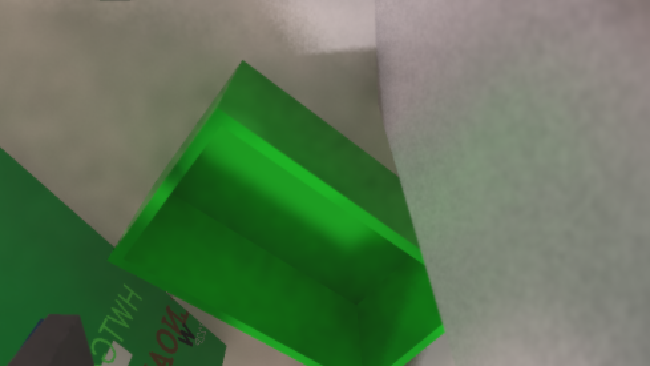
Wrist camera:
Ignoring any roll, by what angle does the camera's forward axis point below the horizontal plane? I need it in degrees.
61 degrees.
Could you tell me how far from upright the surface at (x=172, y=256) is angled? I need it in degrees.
0 degrees.
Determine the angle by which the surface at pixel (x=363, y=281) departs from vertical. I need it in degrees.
90 degrees.
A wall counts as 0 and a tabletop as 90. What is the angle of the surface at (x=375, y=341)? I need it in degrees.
0 degrees.
